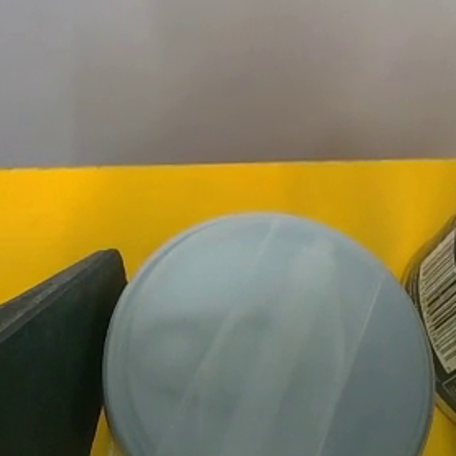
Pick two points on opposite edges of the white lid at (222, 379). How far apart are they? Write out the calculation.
True size ~ 5.9 cm
Endpoints: (104, 379), (432, 379)
Apparent size = 432 - 104 = 328 px
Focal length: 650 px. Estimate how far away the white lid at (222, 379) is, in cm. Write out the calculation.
Distance from the camera = focal length * true size / apparent size = 650 * 5.9 / 328 = 11.7 cm
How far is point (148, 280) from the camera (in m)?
0.117
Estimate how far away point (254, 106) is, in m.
0.408
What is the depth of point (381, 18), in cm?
35.0
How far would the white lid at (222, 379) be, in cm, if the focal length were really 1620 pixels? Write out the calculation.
Distance from the camera = focal length * true size / apparent size = 1620 * 5.9 / 328 = 29.1 cm
